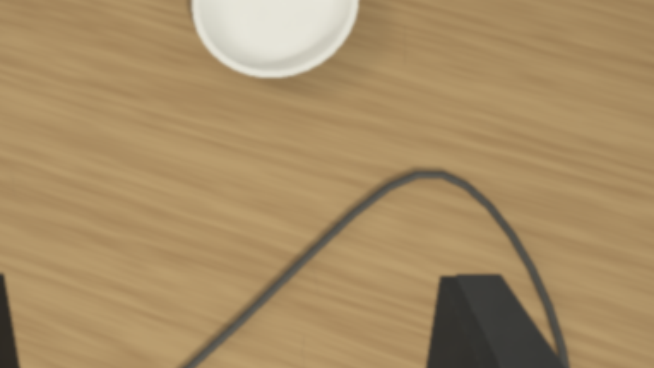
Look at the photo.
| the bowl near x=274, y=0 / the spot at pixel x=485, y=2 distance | 4 inches |
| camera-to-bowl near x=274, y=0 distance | 14 inches |
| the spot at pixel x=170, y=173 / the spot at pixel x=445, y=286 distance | 10 inches |
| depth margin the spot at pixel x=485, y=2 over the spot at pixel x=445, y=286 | 10 inches |
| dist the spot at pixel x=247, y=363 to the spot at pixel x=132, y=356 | 2 inches |
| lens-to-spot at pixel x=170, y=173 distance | 13 inches |
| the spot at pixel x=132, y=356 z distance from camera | 12 inches |
